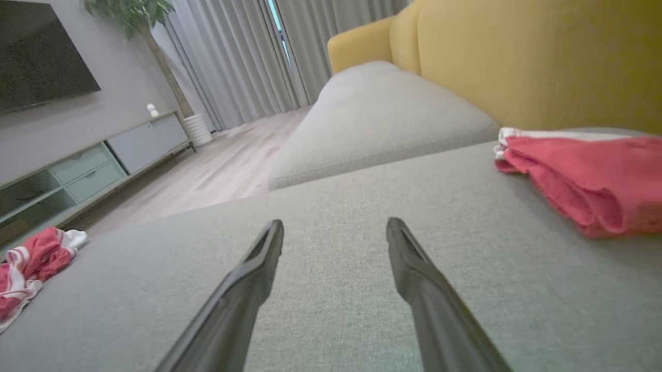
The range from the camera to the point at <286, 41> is 3.16 m.
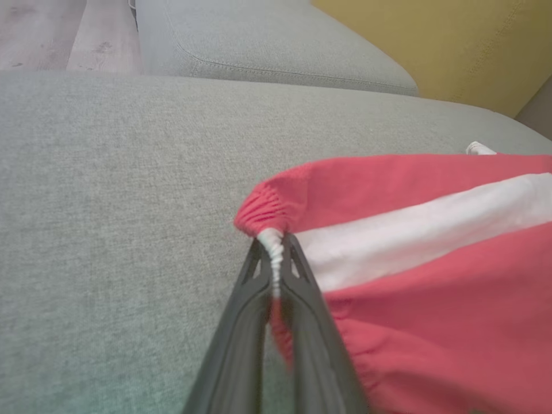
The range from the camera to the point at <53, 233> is 0.12 m.
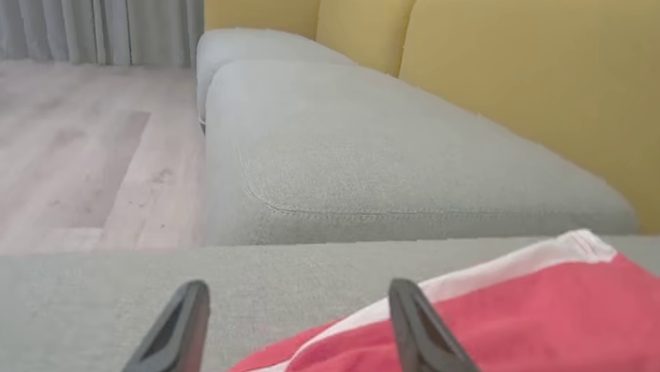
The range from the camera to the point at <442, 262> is 0.33 m.
